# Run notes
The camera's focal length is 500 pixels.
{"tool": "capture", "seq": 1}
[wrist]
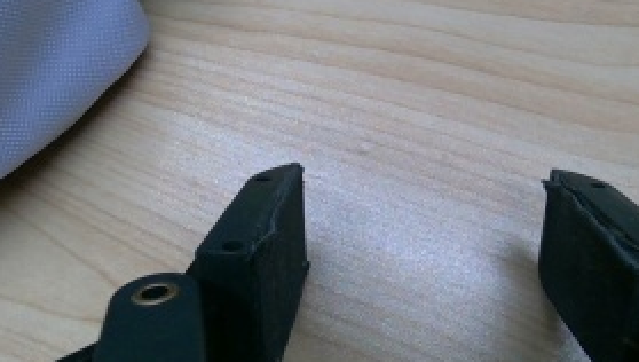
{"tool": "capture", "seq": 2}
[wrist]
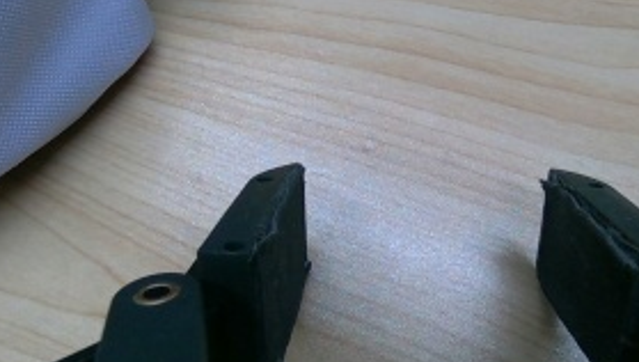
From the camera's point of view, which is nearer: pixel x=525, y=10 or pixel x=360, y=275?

Pixel x=360, y=275

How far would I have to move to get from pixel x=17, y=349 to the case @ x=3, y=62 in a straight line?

Around 0.059 m

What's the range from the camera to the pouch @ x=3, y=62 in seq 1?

Around 0.114 m

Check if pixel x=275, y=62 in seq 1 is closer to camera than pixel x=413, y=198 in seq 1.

No

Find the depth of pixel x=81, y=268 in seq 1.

Around 0.114 m

